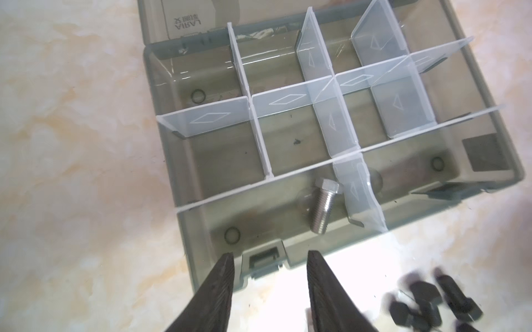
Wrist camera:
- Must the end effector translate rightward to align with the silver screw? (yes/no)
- yes
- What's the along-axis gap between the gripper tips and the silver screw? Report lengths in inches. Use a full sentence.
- Ignoring sideways offset, the silver screw is ahead of the fingertips along the approach axis by 3.2 in.
